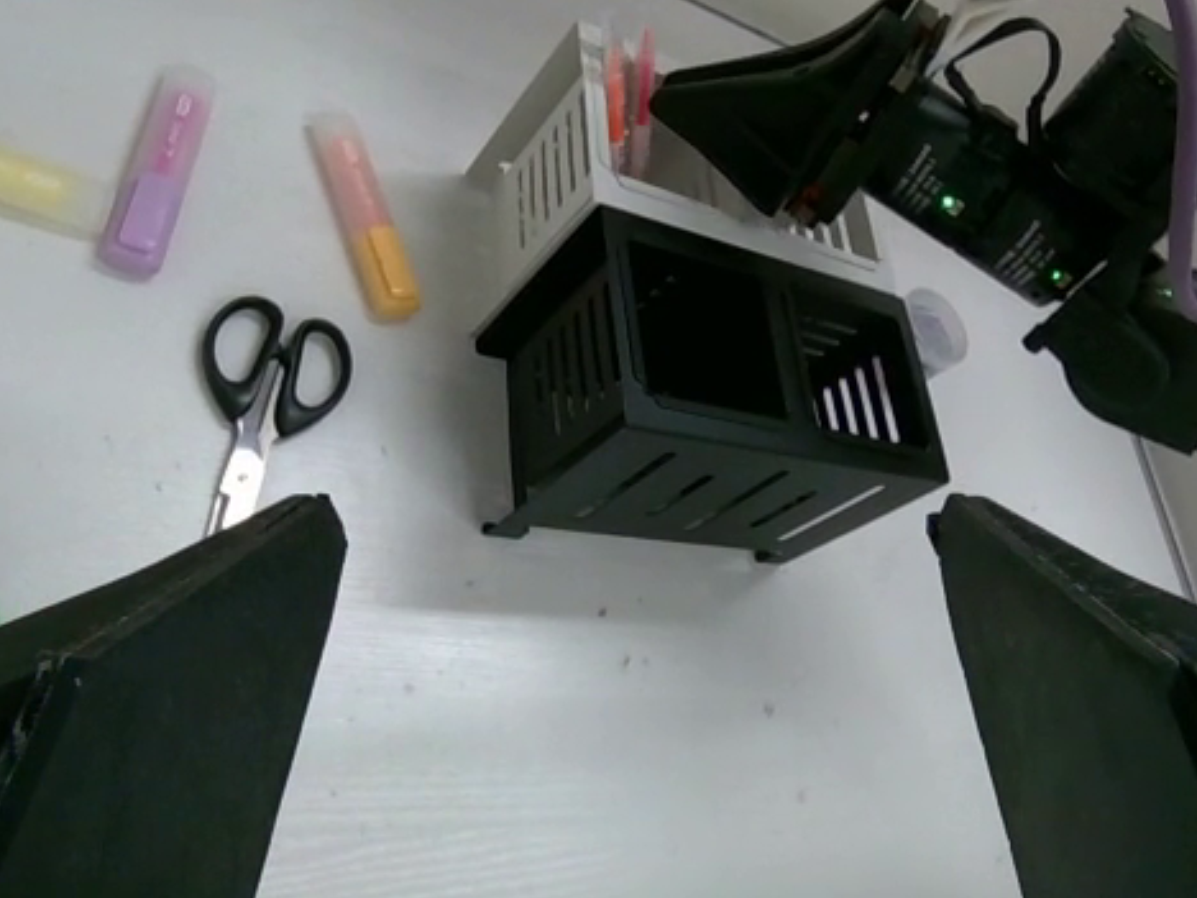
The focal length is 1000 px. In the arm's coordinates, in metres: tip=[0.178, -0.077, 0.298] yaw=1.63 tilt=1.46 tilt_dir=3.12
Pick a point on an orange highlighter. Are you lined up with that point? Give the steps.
Orange highlighter: at (390, 282)
Spot straight below the gripper: (214, 809)
Gap right in the picture ≈ 0.025 m
Gap up in the picture ≈ 0.240 m
Picture right, in the arm's axes = (cos(yaw), sin(yaw)) = (cos(1.63), sin(1.63)) = (-0.059, 0.998)
Picture up, in the arm's axes = (-sin(yaw), cos(yaw)) = (-0.998, -0.059)
Move = gap right × picture right + gap up × picture up = 0.025 × (-0.059, 0.998) + 0.240 × (-0.998, -0.059) = (-0.241, 0.011) m
Goal = tip + move = (0.178, -0.077) + (-0.241, 0.011) = (-0.063, -0.066) m
Distance to move = √((-0.241)² + 0.011²) = 0.241 m
Lined up (within 0.02 m)? 0.241 ≥ 0.02, so no
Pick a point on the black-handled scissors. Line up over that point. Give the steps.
Black-handled scissors: at (264, 405)
Spot straight below the gripper: (214, 809)
Gap right in the picture ≈ -0.016 m, ignoring height (the point only appears right of the landing spot because of the viewpoint)
Gap up in the picture ≈ 0.164 m
Picture right, in the arm's axes = (cos(yaw), sin(yaw)) = (cos(1.63), sin(1.63)) = (-0.059, 0.998)
Picture up, in the arm's axes = (-sin(yaw), cos(yaw)) = (-0.998, -0.059)
Move = gap right × picture right + gap up × picture up = -0.016 × (-0.059, 0.998) + 0.164 × (-0.998, -0.059) = (-0.163, -0.026) m
Goal = tip + move = (0.178, -0.077) + (-0.163, -0.026) = (0.015, -0.103) m
Distance to move = √((-0.163)² + (-0.026)²) = 0.165 m
Lined up before the move (within 0.02 m)? 0.165 ≥ 0.02, so no
